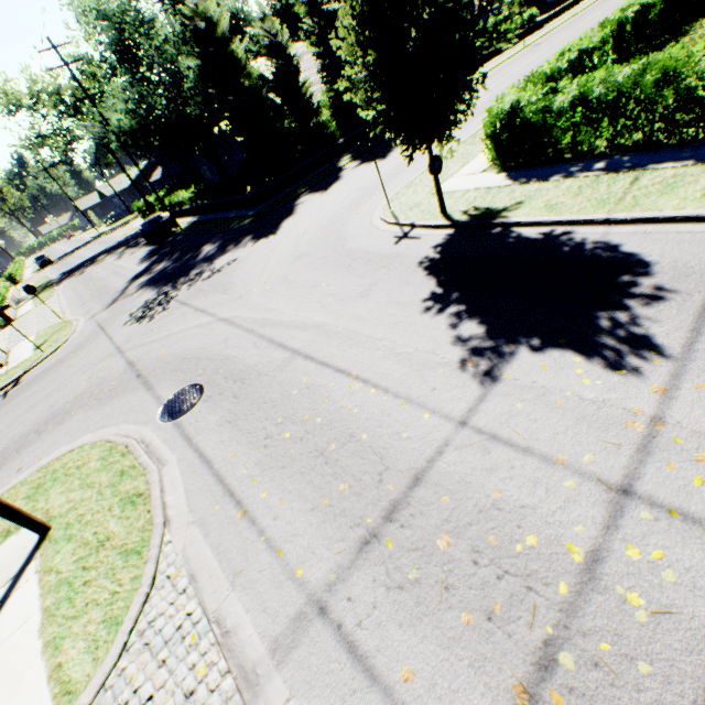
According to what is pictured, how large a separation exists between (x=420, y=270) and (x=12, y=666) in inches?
362

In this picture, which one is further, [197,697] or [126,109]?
[126,109]

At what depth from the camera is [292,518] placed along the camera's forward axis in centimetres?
461

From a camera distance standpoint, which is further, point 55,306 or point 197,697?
point 55,306

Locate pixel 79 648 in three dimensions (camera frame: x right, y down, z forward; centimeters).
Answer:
(-332, 360, 429)

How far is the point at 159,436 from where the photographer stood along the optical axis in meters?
7.26

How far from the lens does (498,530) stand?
11.8 ft

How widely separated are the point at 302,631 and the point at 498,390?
367 centimetres

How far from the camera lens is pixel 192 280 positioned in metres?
15.5

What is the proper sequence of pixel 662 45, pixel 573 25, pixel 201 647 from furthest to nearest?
pixel 573 25
pixel 662 45
pixel 201 647

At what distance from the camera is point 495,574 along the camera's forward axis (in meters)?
3.32

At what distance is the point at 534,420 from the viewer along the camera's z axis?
4348 millimetres

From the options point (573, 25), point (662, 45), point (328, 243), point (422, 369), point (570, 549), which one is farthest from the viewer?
point (573, 25)

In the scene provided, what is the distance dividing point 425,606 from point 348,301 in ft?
21.0

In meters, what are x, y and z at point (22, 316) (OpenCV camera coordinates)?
(-24.33, -2.64, 26.00)

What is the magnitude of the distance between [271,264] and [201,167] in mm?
41154

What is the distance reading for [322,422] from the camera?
18.8 ft

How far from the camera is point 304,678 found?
327 cm

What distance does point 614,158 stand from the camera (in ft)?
28.3

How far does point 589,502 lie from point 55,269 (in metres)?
58.8

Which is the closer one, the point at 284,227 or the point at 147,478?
the point at 147,478

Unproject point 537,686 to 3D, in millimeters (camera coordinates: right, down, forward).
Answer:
(1409, 2553, 2691)

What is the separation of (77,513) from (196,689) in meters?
4.30
